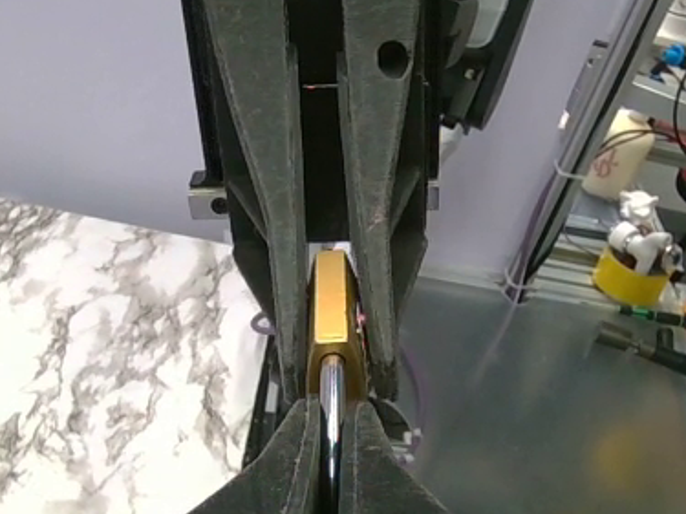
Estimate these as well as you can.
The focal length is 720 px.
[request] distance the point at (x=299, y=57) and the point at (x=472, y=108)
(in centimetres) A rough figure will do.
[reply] My estimate is 40 cm.
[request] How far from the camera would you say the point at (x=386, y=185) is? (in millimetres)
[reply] The point at (x=386, y=185) sits about 171 mm away.
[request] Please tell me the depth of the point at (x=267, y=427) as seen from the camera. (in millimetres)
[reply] Looks like 687 mm.
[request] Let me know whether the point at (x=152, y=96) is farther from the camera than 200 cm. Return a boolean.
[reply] False
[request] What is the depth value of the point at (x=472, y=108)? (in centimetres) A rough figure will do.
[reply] I'd say 58 cm.
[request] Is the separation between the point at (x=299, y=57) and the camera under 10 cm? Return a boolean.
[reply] False
